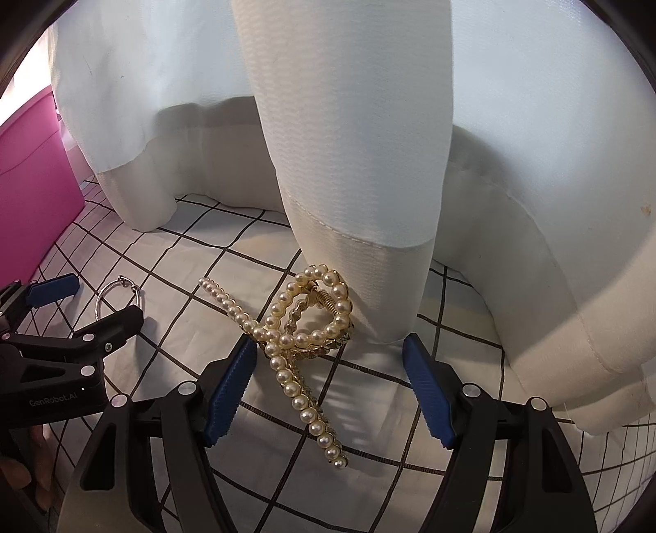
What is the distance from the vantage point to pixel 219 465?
0.280ft

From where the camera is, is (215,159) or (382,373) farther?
(215,159)

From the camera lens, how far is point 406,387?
0.361 ft

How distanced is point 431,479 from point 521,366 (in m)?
0.076

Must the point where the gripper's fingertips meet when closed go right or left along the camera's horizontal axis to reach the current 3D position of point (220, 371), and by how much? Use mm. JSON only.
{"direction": "left", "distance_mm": 42}

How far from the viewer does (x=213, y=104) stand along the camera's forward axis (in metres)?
0.126

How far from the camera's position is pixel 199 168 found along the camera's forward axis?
0.172m

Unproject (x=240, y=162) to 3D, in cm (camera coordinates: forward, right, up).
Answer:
(15.7, -6.4, 8.3)

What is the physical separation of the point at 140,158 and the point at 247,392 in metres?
0.175

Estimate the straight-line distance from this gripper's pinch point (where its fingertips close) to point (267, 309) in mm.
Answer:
41

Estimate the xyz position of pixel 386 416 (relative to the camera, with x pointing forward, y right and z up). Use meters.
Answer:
(0.103, 0.026, -0.063)

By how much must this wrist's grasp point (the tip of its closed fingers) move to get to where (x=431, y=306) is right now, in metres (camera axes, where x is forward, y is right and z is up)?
(0.009, 0.058, 0.021)

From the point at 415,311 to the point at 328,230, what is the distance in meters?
0.058

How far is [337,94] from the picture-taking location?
4.0 cm

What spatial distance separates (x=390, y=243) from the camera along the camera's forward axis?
0.228 ft

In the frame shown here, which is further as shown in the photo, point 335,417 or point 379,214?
point 335,417

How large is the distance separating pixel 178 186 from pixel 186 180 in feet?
0.033

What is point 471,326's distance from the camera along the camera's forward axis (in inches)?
5.17

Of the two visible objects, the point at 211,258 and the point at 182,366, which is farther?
the point at 211,258

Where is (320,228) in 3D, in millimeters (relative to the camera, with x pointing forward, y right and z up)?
(80, -3, 17)

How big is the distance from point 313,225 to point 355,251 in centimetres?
1.7

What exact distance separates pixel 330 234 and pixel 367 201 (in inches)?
0.79

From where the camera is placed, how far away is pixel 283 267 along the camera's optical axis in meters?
0.152

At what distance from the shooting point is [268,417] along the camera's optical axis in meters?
0.102

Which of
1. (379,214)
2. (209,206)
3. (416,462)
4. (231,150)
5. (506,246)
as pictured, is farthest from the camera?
(209,206)

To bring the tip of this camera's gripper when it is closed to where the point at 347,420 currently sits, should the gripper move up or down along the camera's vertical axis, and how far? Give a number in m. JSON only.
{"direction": "down", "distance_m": 0.027}

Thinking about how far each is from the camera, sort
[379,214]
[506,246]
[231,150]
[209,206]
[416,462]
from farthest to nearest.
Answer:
[209,206]
[231,150]
[506,246]
[416,462]
[379,214]
